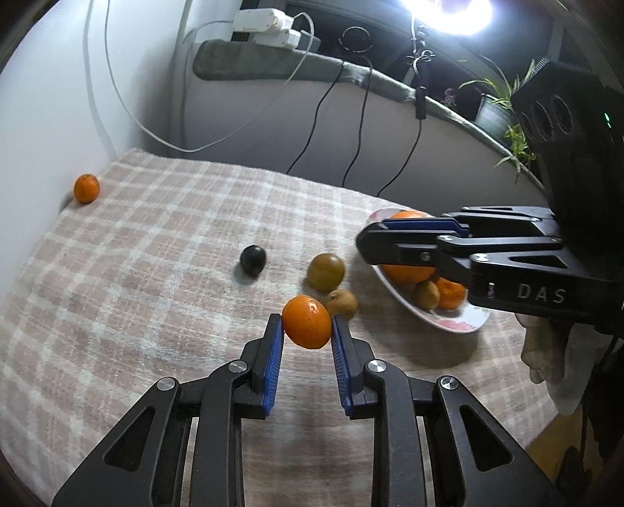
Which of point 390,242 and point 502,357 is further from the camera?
point 502,357

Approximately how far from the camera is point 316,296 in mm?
206

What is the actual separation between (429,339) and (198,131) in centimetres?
53.4

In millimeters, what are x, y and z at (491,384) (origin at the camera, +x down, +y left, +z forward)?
(133, -196, 173)

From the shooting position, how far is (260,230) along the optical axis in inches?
9.66

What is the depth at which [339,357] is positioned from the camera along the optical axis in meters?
0.09

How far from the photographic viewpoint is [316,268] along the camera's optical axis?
0.666 feet

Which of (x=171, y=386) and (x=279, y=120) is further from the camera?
(x=279, y=120)

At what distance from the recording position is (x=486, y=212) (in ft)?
0.42

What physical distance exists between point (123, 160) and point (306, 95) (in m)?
0.33

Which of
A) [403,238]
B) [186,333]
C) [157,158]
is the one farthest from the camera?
[157,158]

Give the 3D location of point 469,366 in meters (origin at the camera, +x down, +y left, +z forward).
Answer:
(0.108, -0.164, 0.185)

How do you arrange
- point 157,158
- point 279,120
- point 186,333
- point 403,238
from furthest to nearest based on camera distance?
1. point 279,120
2. point 157,158
3. point 186,333
4. point 403,238

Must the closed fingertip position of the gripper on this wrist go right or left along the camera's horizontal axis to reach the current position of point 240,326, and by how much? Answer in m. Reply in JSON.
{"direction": "left", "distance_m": 0.049}

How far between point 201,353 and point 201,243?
0.11 m

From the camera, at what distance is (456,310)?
0.22 m

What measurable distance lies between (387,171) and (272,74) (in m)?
0.30

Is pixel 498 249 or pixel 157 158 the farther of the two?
pixel 157 158

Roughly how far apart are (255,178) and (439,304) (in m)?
0.27

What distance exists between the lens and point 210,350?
147 mm

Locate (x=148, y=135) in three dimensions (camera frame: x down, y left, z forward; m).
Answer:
(-0.237, 0.304, 0.341)

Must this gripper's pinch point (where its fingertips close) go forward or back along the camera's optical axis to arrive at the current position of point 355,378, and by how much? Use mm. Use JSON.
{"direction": "back", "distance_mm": 56}

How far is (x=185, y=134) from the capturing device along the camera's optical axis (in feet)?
1.37

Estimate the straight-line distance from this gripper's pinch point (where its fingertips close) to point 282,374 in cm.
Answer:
5.0

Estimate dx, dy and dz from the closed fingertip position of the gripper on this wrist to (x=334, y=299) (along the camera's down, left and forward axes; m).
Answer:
(-0.003, -0.022, 0.056)

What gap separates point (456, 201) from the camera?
0.51m

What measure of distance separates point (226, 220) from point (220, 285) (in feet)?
0.27
